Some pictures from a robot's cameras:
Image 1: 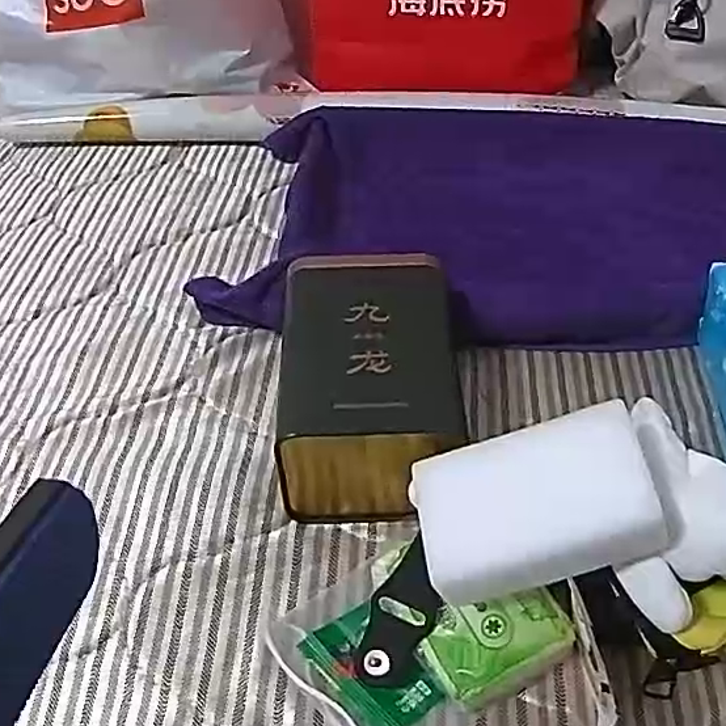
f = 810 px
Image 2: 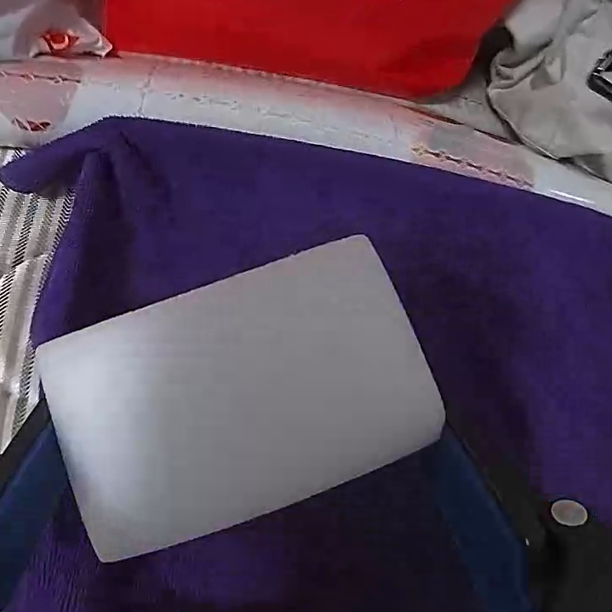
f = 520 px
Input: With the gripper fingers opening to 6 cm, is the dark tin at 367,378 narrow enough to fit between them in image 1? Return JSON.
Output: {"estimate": false}
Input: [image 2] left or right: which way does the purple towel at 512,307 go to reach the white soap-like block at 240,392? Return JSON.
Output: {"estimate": "left"}
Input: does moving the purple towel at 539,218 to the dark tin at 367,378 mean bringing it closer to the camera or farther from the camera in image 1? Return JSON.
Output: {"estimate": "closer"}
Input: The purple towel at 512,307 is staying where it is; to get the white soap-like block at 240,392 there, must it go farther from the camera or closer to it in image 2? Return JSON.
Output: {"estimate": "farther"}
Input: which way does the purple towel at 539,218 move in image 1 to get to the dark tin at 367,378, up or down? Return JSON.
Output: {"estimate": "down"}
